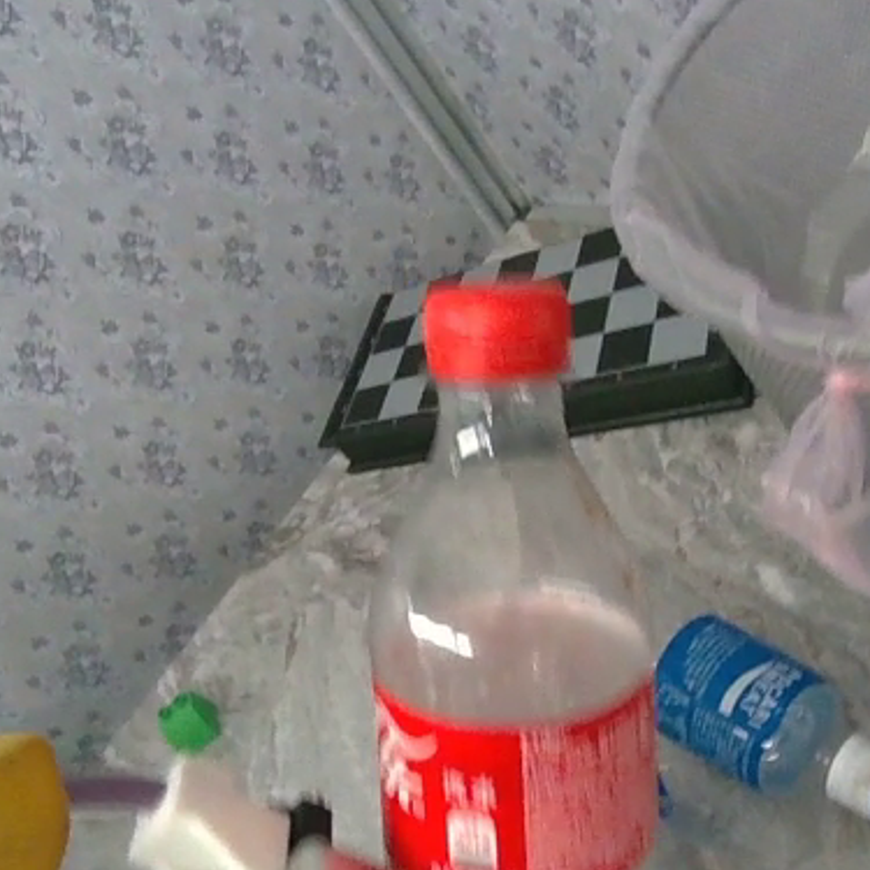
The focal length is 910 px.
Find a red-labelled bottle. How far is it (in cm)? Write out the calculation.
Location: (511, 655)
Endpoints: (369, 639), (643, 631)
Span in pixels = √((643 − 369)² + (639 − 631)²) = 274 px
True span ≈ 5.8 cm
Depth = focal length × true span / span in pixels = 910 × 5.8 / 274 = 19.3 cm
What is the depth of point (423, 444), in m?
0.727
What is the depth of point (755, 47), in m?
0.364
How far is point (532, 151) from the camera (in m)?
0.851
